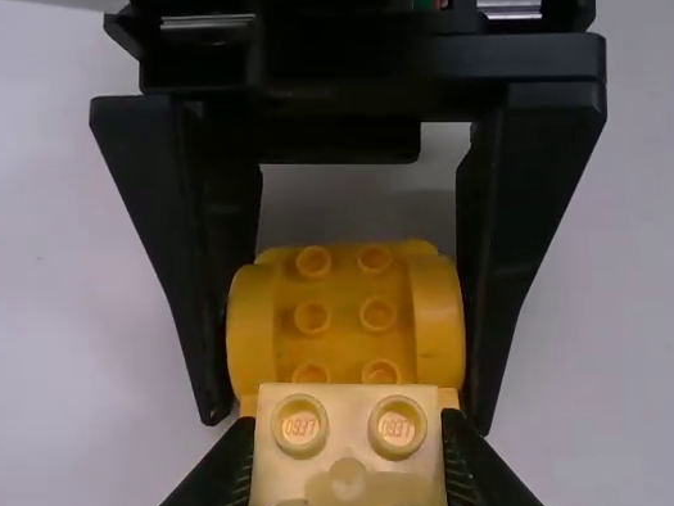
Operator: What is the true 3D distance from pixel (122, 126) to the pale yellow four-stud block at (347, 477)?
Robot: 8.0 cm
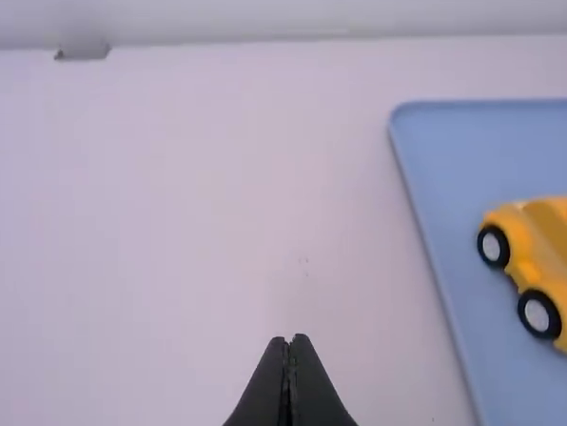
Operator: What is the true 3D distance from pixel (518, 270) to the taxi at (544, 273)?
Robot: 1.5 cm
